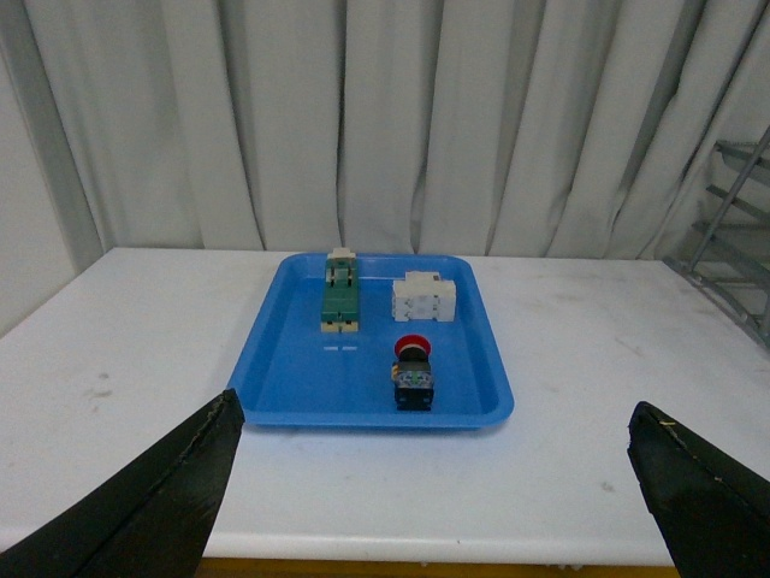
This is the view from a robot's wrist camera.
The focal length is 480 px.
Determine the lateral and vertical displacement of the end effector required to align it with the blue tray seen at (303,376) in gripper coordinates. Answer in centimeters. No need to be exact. left 9; down 26
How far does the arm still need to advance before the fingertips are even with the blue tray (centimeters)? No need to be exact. 32
